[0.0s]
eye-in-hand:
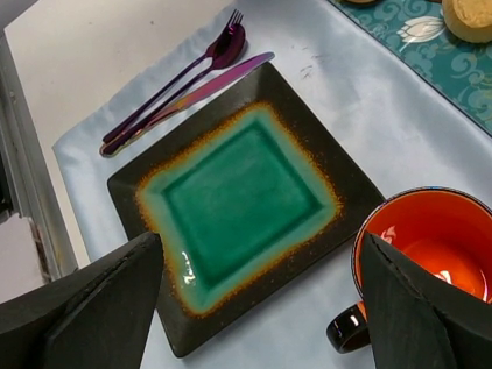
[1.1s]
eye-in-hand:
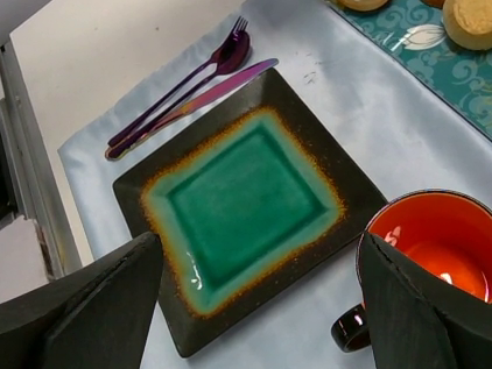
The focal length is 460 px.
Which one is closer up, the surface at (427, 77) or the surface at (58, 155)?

The surface at (427, 77).

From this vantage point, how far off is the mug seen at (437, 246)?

About 32.1 centimeters.

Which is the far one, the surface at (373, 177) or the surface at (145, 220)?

The surface at (145, 220).

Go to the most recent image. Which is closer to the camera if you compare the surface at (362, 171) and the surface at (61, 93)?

The surface at (362, 171).

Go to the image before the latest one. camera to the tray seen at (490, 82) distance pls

About 37.0 centimeters.

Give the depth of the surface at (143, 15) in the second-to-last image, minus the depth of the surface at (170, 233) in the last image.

18.9 centimeters.

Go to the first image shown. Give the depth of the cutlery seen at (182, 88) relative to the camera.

About 52.6 centimeters.

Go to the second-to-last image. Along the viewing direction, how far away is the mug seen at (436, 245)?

About 31.4 centimeters.

